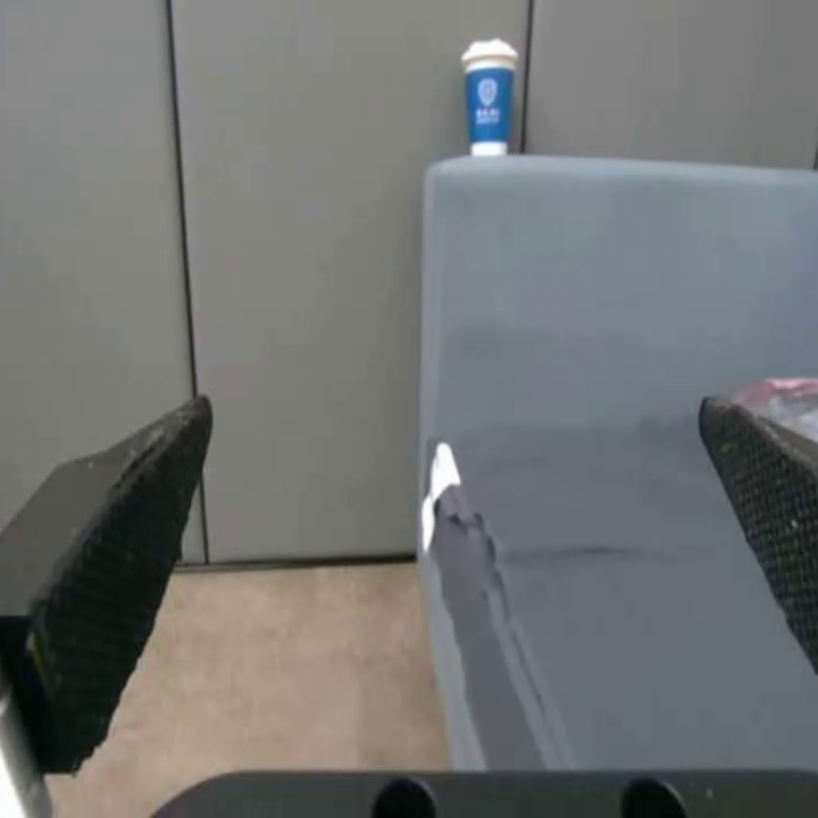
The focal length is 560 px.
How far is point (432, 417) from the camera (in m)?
0.854
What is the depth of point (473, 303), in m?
0.828
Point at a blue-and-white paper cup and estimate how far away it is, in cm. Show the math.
Position in the image: (491, 60)
Opposite edges: (466, 97), (512, 97)
Size in the image = 512 - 466 = 46 px
Actual size ≈ 7.1 cm
Distance = focal length * actual size / size in the image = 560 * 7.1 / 46 = 86.4 cm
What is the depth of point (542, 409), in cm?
85.0
